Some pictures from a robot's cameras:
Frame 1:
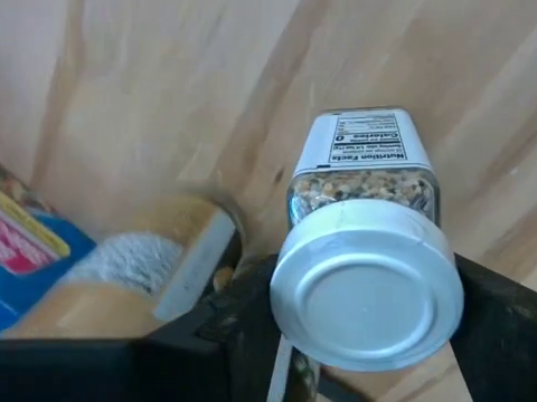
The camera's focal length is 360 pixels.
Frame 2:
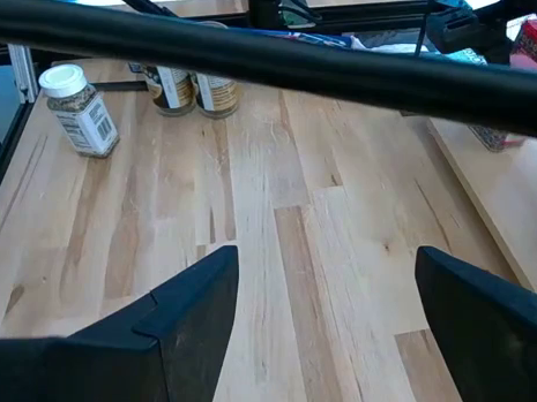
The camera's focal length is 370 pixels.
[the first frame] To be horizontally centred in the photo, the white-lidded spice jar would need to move left.
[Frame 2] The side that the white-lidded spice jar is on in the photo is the left.
